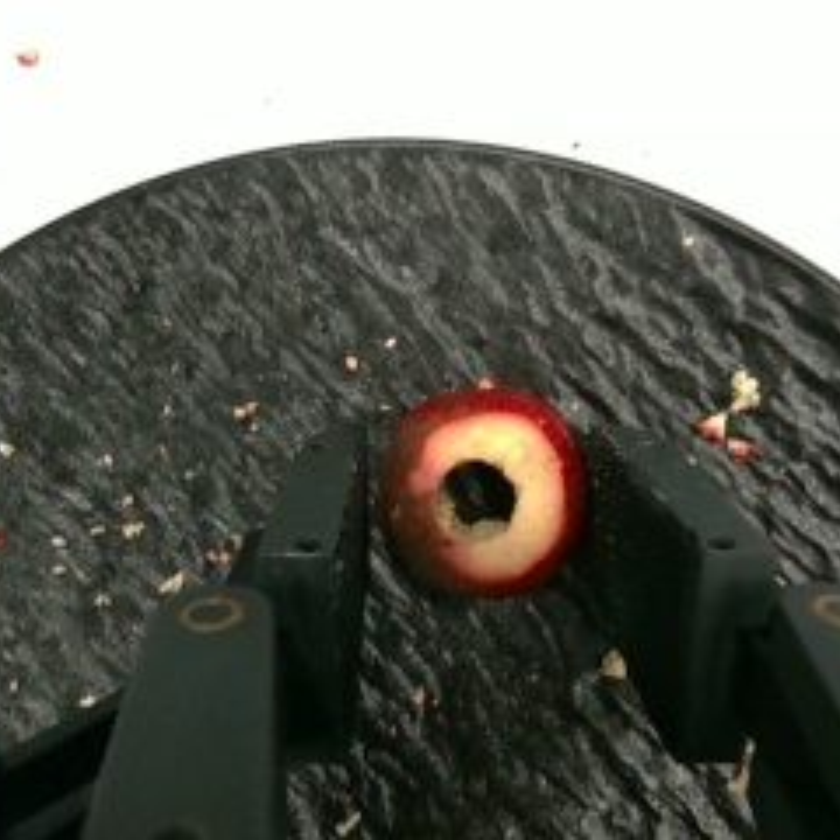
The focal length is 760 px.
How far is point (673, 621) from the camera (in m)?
0.07
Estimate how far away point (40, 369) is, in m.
0.12
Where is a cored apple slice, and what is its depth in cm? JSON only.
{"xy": [477, 491], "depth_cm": 8.8}
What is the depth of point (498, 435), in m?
0.08
